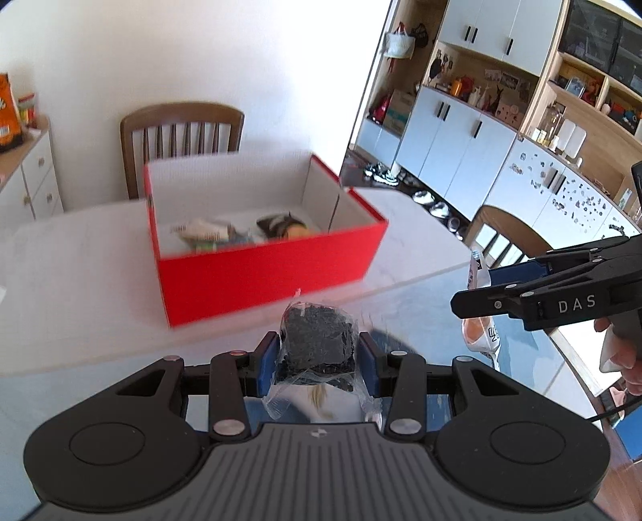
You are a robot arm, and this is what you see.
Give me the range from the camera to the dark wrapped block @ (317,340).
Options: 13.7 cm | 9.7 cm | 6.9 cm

13.7 cm

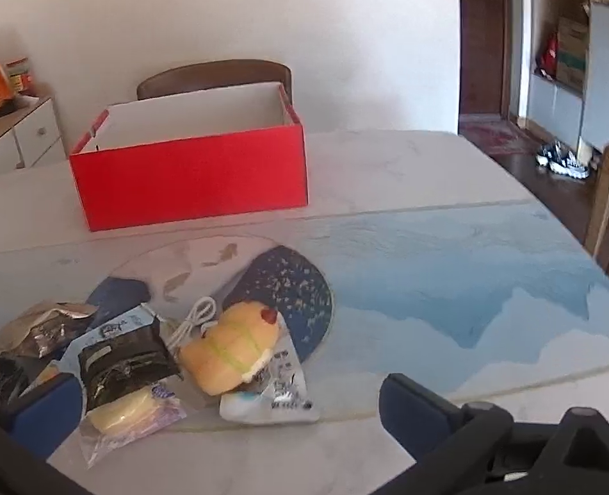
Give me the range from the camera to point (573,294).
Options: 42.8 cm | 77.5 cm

42.8 cm

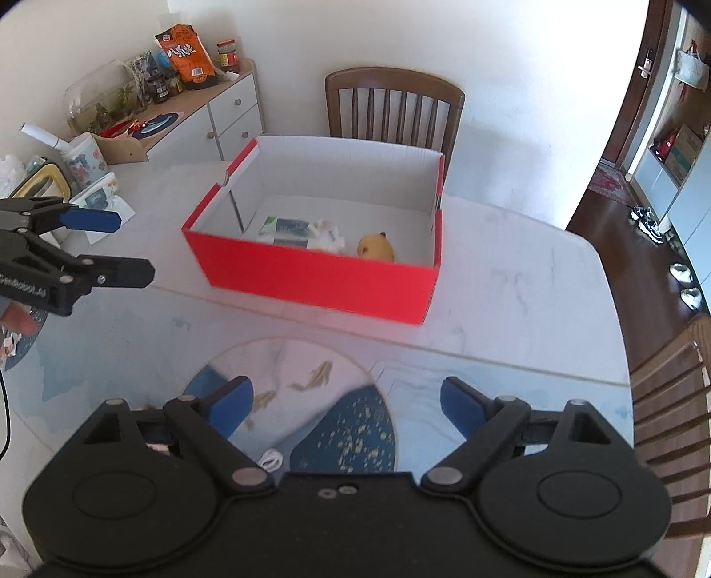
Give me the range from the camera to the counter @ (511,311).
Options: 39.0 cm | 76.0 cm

39.0 cm

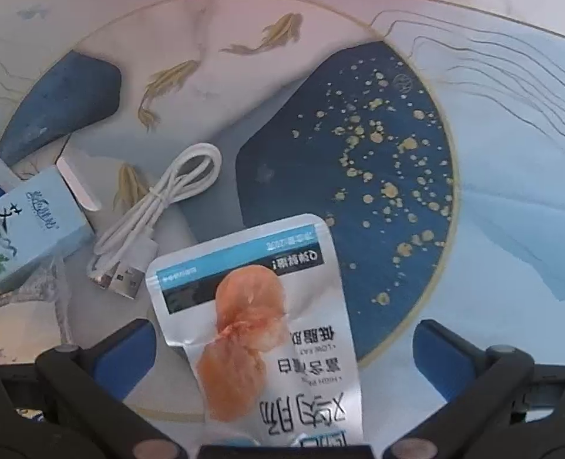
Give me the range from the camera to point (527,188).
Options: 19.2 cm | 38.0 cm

19.2 cm

